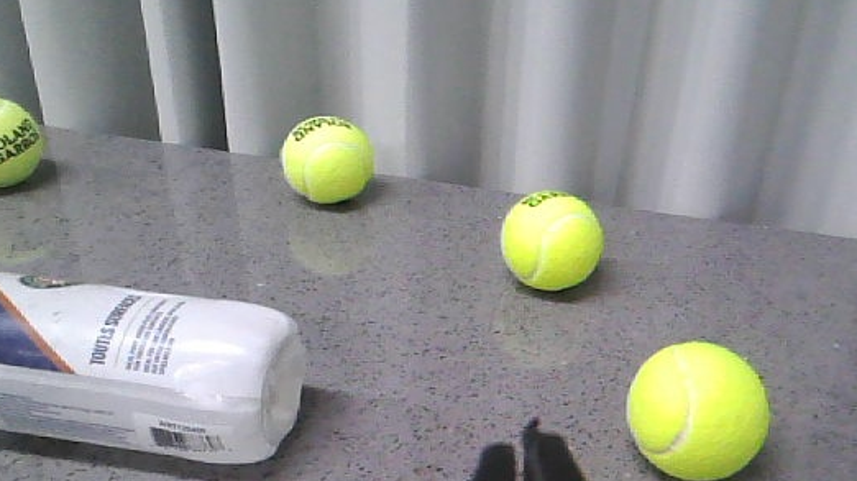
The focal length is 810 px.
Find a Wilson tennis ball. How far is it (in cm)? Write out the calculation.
Position in the image: (327, 156)
Edges: (281, 160), (373, 160)
Span in the image = 373 − 281 = 92 px
Physical span ≈ 6.8 cm
Depth = focal length × physical span ÷ span in the image = 810 × 6.8 ÷ 92 = 59.9 cm
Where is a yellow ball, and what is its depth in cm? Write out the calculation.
Position in the image: (700, 412)
Edges: (627, 411), (769, 411)
Span in the image = 769 − 627 = 142 px
Physical span ≈ 6.6 cm
Depth = focal length × physical span ÷ span in the image = 810 × 6.6 ÷ 142 = 37.6 cm
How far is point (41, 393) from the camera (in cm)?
35.9
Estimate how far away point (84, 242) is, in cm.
56.3
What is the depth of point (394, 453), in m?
0.404
